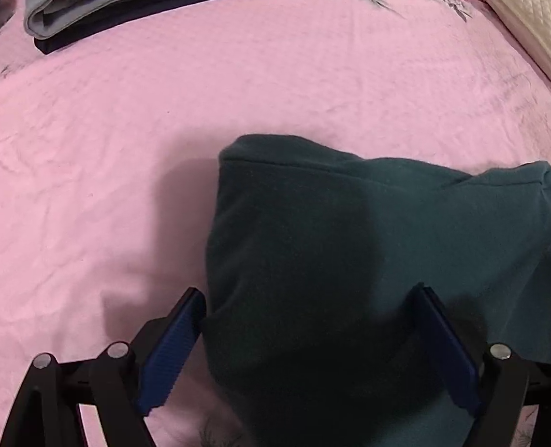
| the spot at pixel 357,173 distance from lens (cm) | 11.4 |
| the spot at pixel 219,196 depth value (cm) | 12.0 |
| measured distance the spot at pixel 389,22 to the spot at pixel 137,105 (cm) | 22.9 |
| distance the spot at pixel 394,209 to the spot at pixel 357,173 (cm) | 2.1 |
